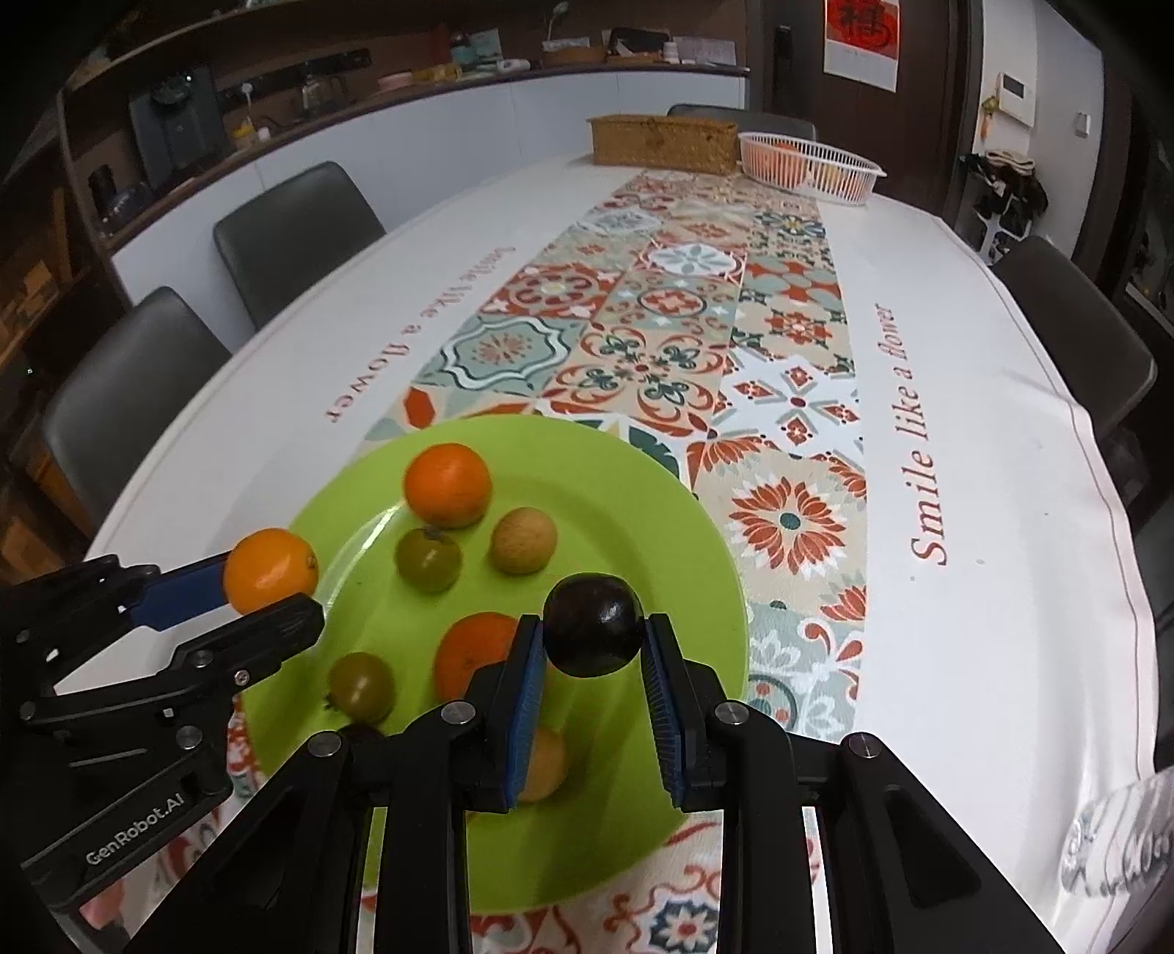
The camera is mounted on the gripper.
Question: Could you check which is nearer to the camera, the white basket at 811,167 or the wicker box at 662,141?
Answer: the white basket

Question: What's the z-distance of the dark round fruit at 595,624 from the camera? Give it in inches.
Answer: 4.4 in

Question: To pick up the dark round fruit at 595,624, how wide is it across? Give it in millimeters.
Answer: 27 mm

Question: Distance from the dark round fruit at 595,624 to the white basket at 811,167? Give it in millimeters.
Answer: 787 mm

